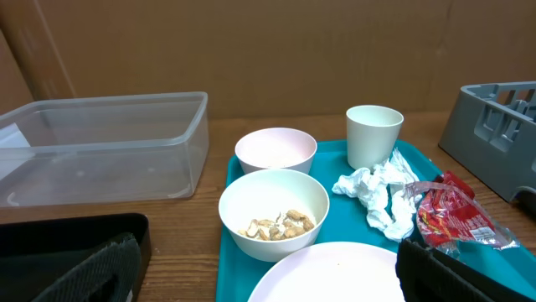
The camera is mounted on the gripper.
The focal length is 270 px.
Tell me if the cup would slide into a 4 cm opening without touching the sides.
No.
How far away from the viewer does the cup sit? Tell me briefly.
The cup appears at a camera distance of 40.2 cm.
